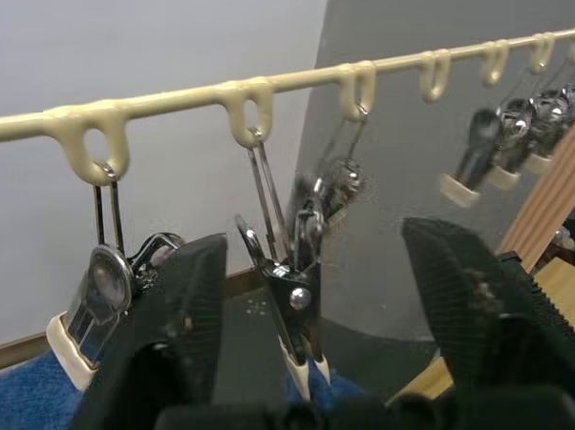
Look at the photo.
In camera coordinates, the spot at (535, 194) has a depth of 0.429 meters.
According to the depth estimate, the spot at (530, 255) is 0.451 meters from the camera.
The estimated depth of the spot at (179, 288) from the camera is 0.078 meters.
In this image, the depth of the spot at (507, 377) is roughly 0.067 meters.
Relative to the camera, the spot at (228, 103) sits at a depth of 0.121 meters.
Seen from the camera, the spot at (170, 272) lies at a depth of 0.085 meters.
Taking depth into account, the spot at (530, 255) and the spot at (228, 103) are 0.463 meters apart.
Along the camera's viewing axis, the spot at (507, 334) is 0.065 meters out.
